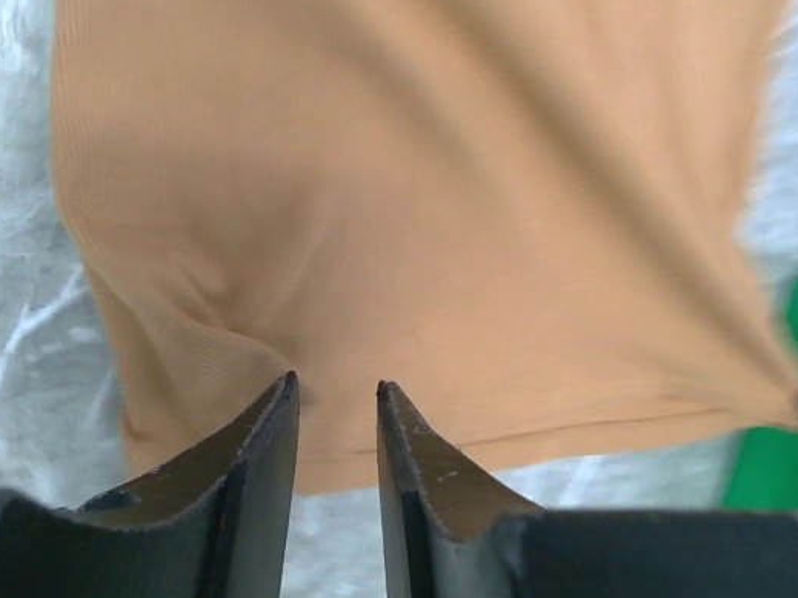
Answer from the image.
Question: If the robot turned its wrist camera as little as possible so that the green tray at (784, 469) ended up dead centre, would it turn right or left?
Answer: right

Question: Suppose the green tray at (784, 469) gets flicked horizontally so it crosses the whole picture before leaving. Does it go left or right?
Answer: left

